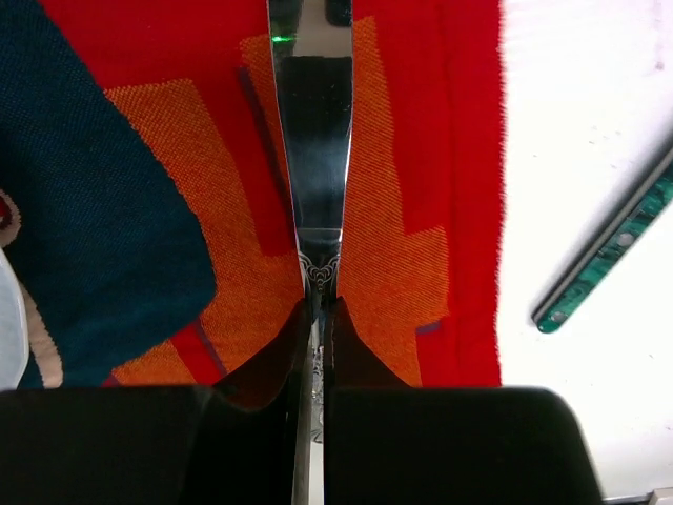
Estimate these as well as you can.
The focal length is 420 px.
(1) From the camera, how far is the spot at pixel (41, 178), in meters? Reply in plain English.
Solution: The camera is separated from the spot at pixel (41, 178) by 0.146 meters.
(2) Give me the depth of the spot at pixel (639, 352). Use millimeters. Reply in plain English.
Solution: The spot at pixel (639, 352) appears at a camera distance of 226 millimeters.
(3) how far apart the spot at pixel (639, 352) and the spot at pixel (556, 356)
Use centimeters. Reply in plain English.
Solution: The distance separating the spot at pixel (639, 352) and the spot at pixel (556, 356) is roughly 4.8 centimeters.
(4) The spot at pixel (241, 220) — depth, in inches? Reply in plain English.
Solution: The spot at pixel (241, 220) has a depth from the camera of 6.2 inches.
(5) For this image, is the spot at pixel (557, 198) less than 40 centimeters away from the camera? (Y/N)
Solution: Y
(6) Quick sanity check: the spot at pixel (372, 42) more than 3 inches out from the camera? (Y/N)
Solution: Y
